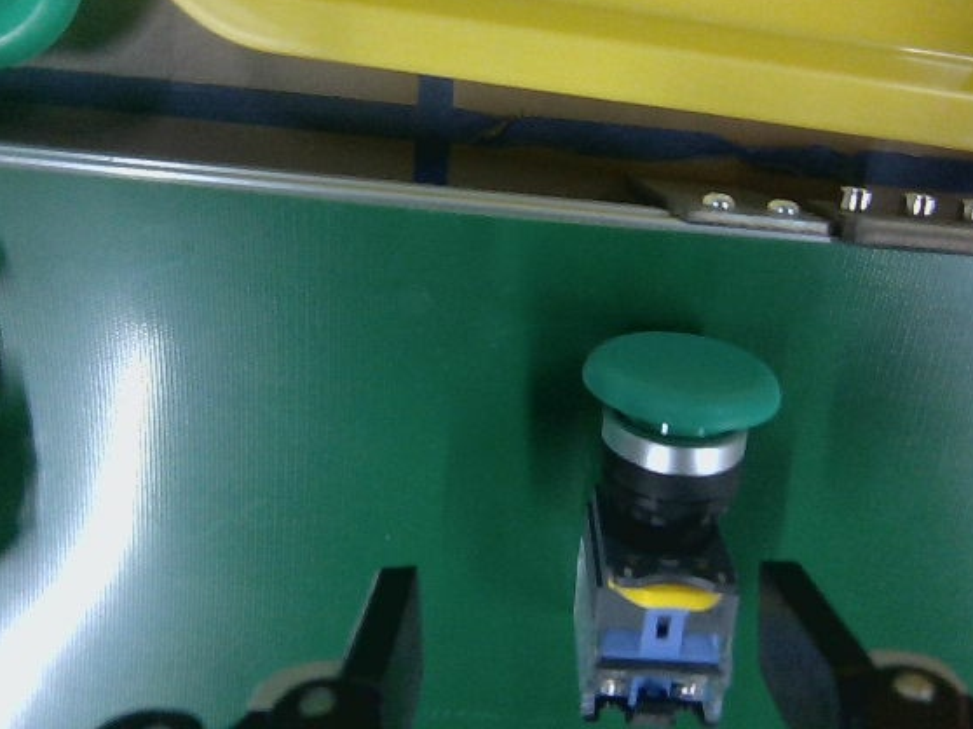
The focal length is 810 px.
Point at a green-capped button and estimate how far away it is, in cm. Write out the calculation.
Position in the image: (680, 384)
Endpoints: (582, 376), (780, 394)
Span in the image = √((780 − 582)² + (394 − 376)²) = 199 px
Actual span ≈ 4.2 cm
Depth = focal length × actual span / span in the image = 810 × 4.2 / 199 = 17.1 cm
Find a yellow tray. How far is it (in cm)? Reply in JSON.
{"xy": [897, 14], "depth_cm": 22.5}
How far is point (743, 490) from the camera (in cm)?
19.3
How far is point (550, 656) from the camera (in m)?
0.21
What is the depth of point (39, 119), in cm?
22.3
